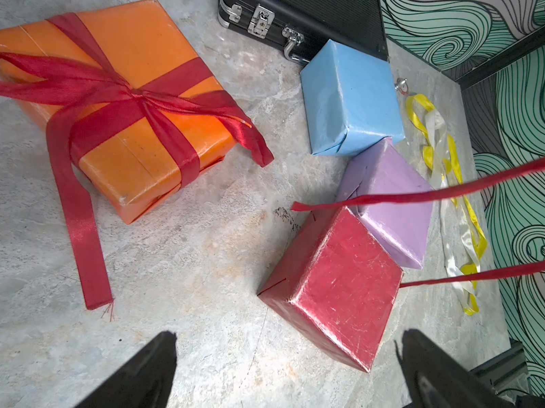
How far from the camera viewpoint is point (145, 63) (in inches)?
8.04

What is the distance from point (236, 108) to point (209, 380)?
10.51 inches

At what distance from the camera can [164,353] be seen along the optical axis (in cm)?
8.7

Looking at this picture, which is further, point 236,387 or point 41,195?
point 236,387

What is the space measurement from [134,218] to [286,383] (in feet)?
0.82

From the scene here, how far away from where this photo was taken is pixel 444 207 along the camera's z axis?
50.8cm

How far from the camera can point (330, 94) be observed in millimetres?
322

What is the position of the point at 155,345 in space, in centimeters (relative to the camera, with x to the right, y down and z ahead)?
(-4.1, 4.7, 8.4)

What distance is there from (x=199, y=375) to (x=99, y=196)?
0.20 meters

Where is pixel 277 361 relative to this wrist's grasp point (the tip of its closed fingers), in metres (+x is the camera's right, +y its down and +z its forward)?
(0.000, 0.129, 0.183)

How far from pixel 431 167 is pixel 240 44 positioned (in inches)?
18.15

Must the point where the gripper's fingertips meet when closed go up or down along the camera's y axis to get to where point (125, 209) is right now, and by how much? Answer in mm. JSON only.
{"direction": "up", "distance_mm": 48}

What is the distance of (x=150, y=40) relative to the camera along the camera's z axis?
0.693 ft

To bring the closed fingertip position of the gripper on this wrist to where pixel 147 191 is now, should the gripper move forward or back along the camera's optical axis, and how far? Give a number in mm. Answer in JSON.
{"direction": "forward", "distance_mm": 93}

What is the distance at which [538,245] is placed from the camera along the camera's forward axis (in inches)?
21.57

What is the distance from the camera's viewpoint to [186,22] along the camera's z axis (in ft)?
1.05

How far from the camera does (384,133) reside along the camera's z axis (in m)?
0.33

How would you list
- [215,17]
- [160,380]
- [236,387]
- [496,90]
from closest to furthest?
[160,380]
[236,387]
[215,17]
[496,90]

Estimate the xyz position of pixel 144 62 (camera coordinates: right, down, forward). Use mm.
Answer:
(-107, -112, 204)

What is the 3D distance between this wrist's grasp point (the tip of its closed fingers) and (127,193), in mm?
154

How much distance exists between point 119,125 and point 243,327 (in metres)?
0.23

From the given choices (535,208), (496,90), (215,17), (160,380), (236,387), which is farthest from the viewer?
(496,90)

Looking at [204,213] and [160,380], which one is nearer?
[160,380]

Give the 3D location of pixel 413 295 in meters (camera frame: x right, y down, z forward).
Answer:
(0.262, 0.160, 0.403)

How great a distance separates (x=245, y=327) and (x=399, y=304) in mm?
278

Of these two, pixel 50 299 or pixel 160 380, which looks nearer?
pixel 160 380

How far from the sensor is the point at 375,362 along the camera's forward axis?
33.8cm
